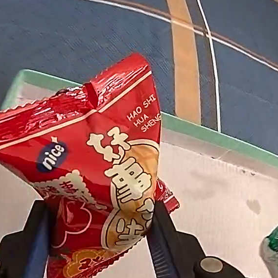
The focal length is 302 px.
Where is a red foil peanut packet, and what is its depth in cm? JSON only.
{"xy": [93, 168], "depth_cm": 9.4}
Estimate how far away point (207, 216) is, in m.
0.211
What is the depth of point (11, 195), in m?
0.173
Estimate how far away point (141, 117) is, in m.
0.104
